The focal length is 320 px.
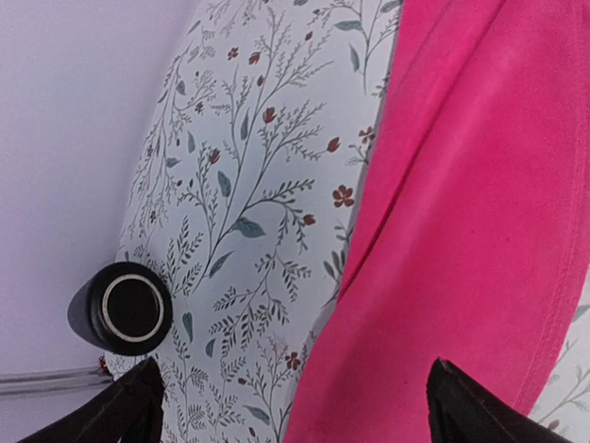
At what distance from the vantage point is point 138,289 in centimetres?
29.4

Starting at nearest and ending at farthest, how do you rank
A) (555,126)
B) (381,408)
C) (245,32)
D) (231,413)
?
(555,126) < (381,408) < (231,413) < (245,32)

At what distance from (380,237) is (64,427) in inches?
6.97

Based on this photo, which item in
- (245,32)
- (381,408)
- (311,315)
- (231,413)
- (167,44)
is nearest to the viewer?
(381,408)

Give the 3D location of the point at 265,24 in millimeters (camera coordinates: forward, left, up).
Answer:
(285, 30, 201)

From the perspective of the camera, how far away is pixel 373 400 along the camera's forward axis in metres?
0.184

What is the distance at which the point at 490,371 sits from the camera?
0.145 meters

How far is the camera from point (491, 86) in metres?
0.152

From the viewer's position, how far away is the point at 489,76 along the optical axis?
15.2 cm

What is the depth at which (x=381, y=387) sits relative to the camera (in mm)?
182

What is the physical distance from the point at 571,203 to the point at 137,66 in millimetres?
488

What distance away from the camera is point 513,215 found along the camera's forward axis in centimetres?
14.7

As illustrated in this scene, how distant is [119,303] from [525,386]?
0.331 metres

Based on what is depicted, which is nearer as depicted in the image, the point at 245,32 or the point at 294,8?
the point at 294,8

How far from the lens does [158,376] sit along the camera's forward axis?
0.092 metres

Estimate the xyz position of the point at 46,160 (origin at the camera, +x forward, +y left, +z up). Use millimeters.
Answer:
(326, 321, 79)

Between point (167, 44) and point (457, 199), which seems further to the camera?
point (167, 44)

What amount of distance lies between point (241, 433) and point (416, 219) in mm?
244

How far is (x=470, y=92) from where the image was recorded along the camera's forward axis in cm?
15.9

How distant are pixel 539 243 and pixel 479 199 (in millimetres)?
42

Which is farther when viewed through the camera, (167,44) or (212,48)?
(167,44)

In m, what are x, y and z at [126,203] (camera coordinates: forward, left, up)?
(0.423, 0.245, 0.026)

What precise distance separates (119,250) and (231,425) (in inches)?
11.70
